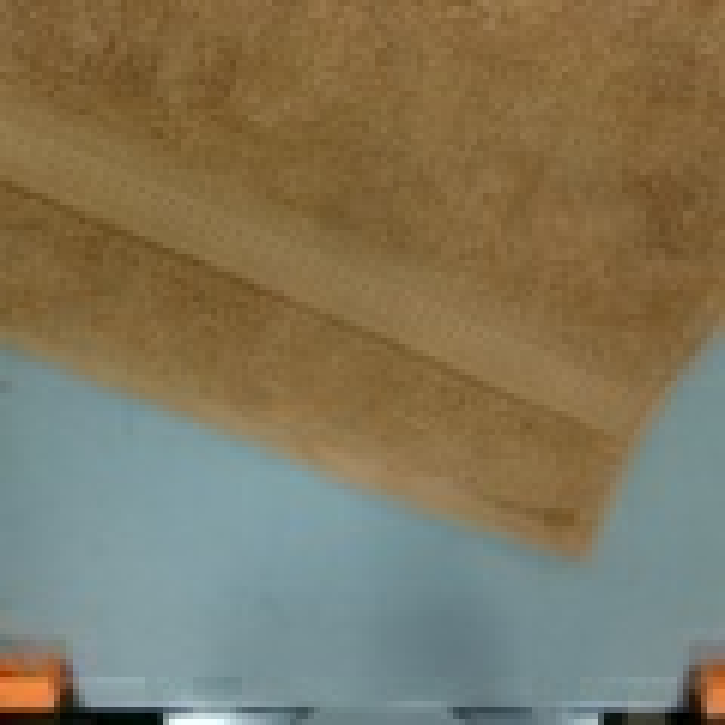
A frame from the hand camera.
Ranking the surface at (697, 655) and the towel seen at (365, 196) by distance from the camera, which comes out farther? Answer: surface at (697, 655)
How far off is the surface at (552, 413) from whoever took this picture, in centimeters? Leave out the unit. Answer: 33.4
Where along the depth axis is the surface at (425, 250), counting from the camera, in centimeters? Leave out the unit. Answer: 30.9
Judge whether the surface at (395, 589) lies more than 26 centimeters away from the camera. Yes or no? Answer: Yes.
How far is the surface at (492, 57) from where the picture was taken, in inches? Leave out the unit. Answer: 11.2
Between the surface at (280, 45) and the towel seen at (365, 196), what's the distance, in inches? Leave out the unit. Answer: 2.1
